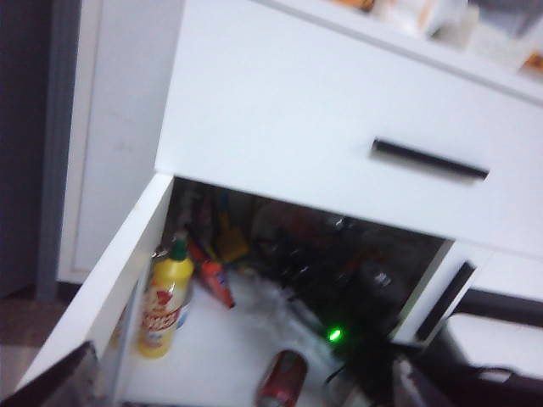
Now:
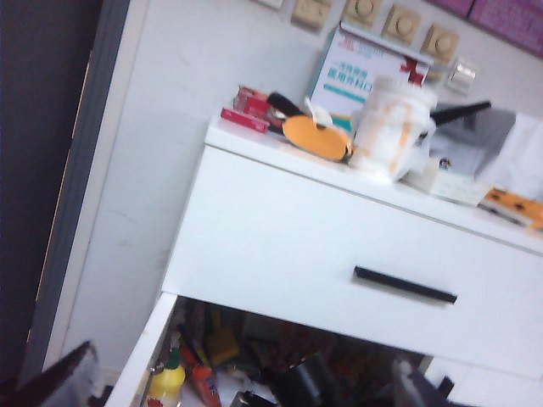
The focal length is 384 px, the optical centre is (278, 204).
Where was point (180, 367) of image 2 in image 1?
[187, 260]
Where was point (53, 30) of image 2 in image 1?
out of view
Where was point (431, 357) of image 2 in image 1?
[452, 241]
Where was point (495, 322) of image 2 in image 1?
[527, 202]
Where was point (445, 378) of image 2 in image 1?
[466, 263]
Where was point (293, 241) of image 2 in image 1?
[302, 108]
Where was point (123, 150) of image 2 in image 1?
[109, 40]
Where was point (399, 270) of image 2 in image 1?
[424, 143]
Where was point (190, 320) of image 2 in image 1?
[197, 221]
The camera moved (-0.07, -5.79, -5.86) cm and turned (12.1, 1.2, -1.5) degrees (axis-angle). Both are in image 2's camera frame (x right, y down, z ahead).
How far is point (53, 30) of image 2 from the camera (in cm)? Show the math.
Match in image 1: out of view, so can't triangulate
Depth: about 86.1 cm
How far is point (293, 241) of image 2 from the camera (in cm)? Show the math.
Match in image 1: (302, 108)
Lens distortion: small
Corrected for the turn = (302, 108) rotated by (-12.1, -1.2, 1.5) degrees = (295, 192)
Parallax in y = 192 - 241 = -49 px
Pixels from centre = 192 - 204 = -12 px
Depth = (focal length * move down - pixels from centre * move ahead) / parallax = (384 * (-5.79) - (-12) * (-5.86)) / (-49) = (-2223.36 - 70.32) / (-49) = -2293.68 / (-49) = 46.8 cm
